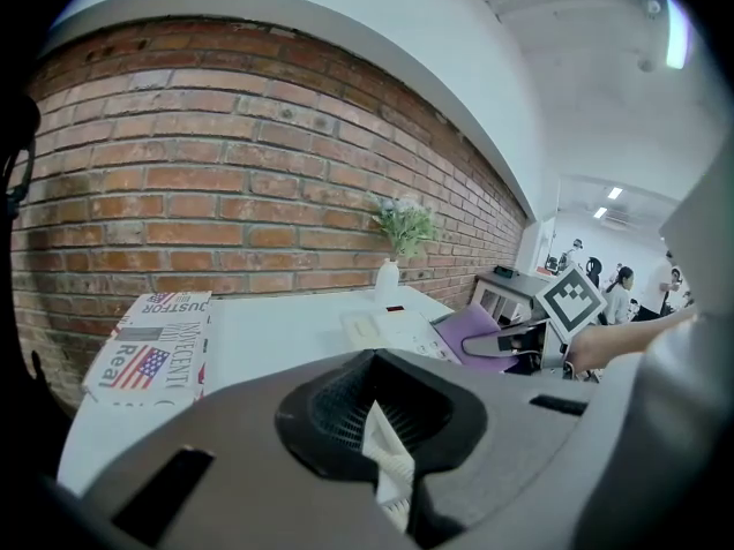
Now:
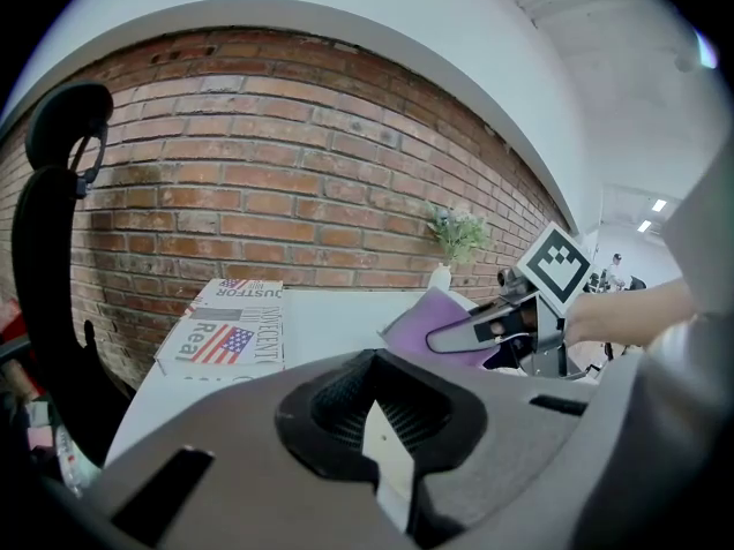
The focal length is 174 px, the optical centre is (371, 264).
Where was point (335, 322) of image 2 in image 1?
[266, 333]
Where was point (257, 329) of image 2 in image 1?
[174, 349]
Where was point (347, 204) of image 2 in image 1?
[278, 200]
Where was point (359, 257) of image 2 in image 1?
[296, 258]
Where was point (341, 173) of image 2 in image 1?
[268, 166]
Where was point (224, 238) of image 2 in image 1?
[151, 248]
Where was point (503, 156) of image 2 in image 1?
[456, 144]
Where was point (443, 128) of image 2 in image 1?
[388, 114]
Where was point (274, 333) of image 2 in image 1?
[188, 354]
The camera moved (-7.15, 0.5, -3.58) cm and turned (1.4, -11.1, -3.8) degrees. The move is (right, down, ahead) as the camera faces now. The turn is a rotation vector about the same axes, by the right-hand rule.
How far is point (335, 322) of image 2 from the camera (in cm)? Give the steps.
Match in image 1: (266, 333)
Lens distortion: too large to triangulate
Estimated depth ≈ 35.0 cm
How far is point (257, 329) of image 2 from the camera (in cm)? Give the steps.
Match in image 1: (174, 349)
Lens distortion: too large to triangulate
Estimated depth ≈ 22.6 cm
